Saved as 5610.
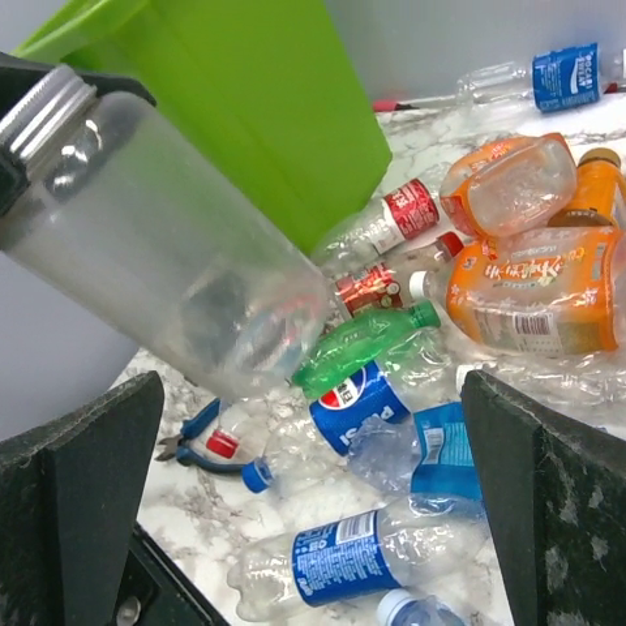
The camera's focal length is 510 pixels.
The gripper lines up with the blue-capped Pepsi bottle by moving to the right.
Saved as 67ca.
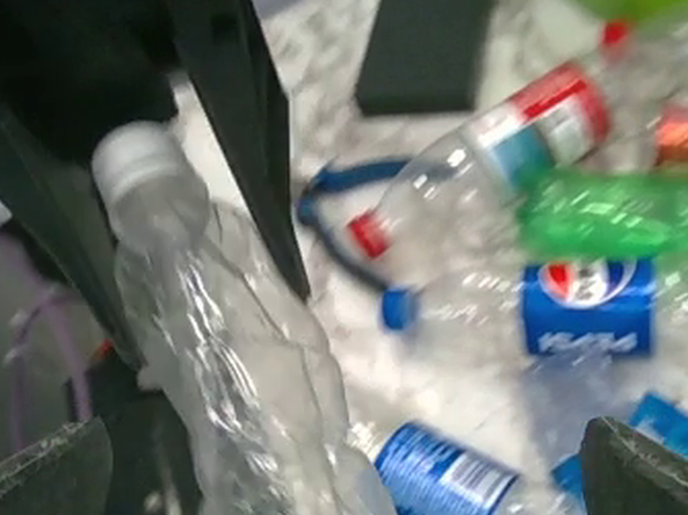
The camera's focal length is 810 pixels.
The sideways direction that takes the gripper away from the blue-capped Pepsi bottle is left.
